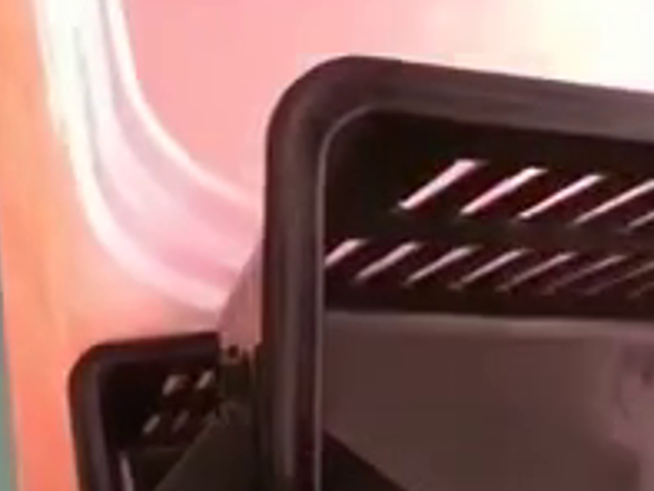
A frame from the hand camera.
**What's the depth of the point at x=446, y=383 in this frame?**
Approximately 18.4 centimetres.

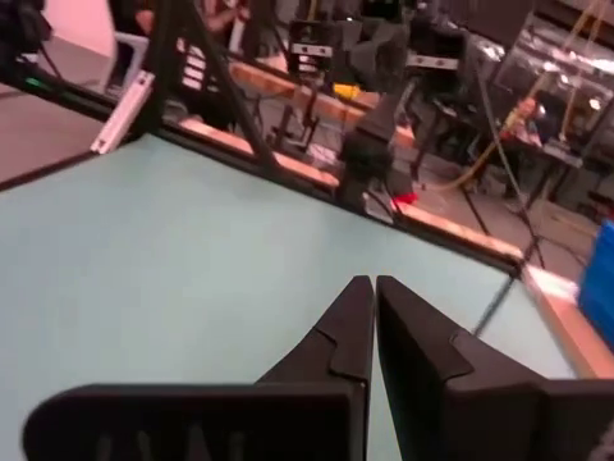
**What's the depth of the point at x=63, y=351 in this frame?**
Approximately 31.9 centimetres.

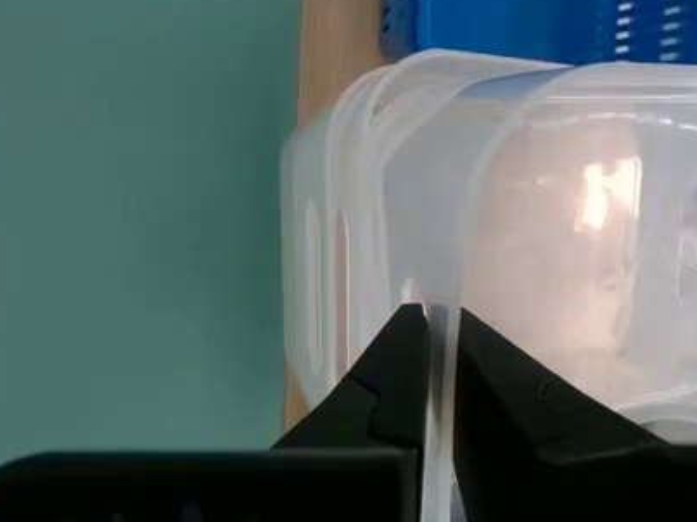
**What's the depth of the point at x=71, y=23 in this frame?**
Approximately 33.7 centimetres.

